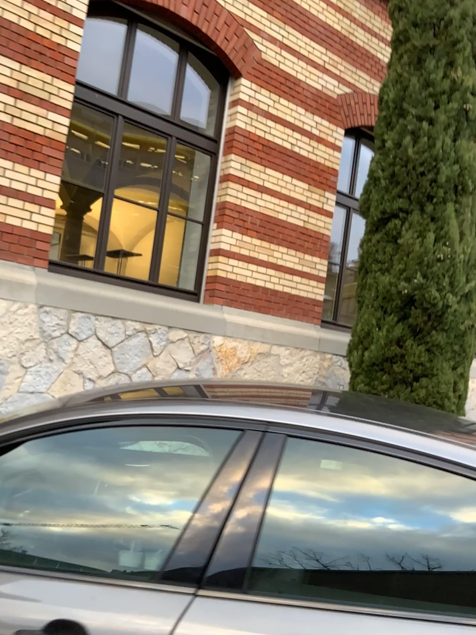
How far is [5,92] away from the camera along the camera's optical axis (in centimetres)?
487

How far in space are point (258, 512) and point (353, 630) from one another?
327mm

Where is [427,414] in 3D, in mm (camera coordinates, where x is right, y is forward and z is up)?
(513, 1651, -262)

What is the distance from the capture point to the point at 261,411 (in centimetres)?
154

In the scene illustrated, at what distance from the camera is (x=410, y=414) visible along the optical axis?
5.38 ft

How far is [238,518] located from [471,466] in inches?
22.4

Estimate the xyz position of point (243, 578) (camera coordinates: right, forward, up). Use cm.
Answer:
(1, 134, -57)

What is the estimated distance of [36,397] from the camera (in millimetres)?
4865

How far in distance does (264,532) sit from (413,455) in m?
0.40

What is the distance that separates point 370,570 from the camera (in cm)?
134

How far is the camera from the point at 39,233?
504 centimetres

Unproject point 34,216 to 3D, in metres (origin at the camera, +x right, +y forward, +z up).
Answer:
(-1.64, 5.01, 0.81)

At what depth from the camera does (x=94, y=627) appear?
50.9 inches

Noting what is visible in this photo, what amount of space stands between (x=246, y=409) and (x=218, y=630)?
20.2 inches

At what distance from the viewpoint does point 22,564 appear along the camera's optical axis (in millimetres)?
1413

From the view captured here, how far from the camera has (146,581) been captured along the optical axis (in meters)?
1.36
